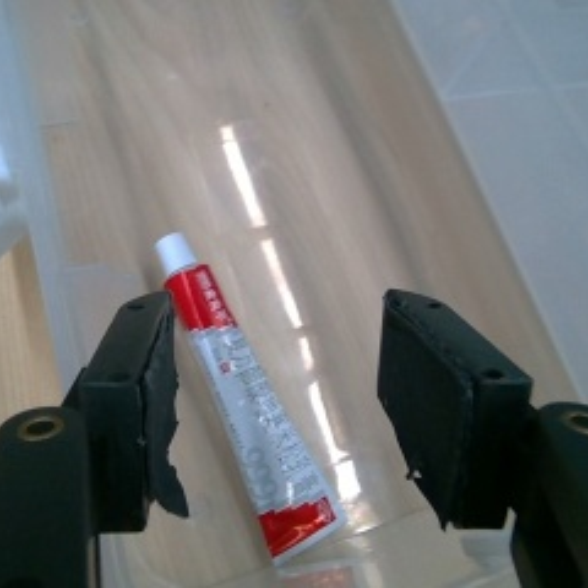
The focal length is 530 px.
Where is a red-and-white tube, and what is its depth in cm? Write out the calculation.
Pixel: (302, 515)
Edge pixels: (198, 260), (312, 545)
Span in pixels = √((312 - 198)² + (545 - 260)²) = 307 px
Actual span ≈ 11.8 cm
Distance = focal length · actual span / span in pixels = 530 · 11.8 / 307 = 20.4 cm
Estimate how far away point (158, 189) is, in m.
0.25
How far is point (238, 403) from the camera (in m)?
0.20
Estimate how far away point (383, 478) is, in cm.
22.4
